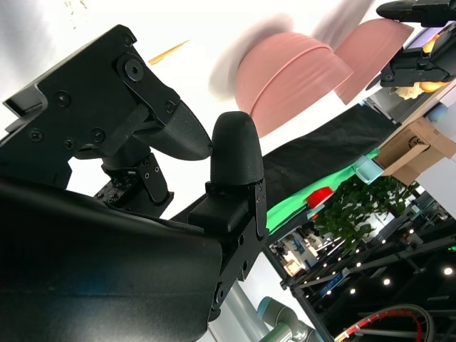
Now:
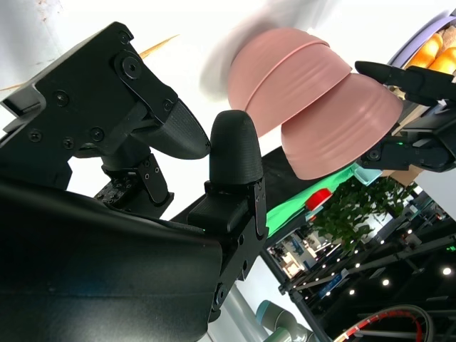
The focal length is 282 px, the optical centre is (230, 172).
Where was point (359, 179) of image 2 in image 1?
[360, 177]
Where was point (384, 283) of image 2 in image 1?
[385, 282]
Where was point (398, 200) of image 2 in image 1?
[400, 200]
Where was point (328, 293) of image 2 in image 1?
[328, 292]
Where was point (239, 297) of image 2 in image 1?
[241, 293]
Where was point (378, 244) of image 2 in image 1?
[380, 244]
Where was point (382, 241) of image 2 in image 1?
[383, 241]
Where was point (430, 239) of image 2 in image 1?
[432, 239]
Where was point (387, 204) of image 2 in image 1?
[388, 204]
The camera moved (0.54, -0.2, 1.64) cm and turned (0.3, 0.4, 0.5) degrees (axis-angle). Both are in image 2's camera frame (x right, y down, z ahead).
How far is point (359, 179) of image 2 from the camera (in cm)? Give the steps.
Match in image 1: (360, 177)
Lens distortion: small
Corrected for the turn = (360, 177) rotated by (-0.3, -0.4, -0.5) degrees = (358, 177)
Parallax in y = 177 - 179 = -2 px, too small to triangulate
Depth ~ 104.6 cm
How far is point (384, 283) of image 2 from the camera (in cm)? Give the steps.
Match in image 1: (385, 282)
Lens distortion: small
Corrected for the turn = (385, 282) rotated by (-0.3, -0.4, -0.5) degrees = (384, 282)
Parallax in y = 282 - 283 = -1 px, too small to triangulate
Depth ~ 467.6 cm
